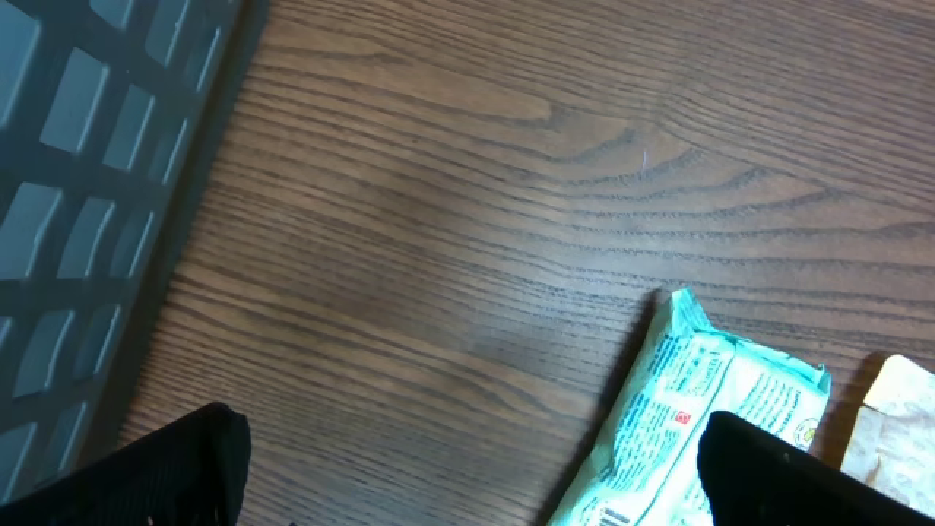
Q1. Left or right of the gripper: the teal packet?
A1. right

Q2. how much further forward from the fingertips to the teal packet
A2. 0.075 m

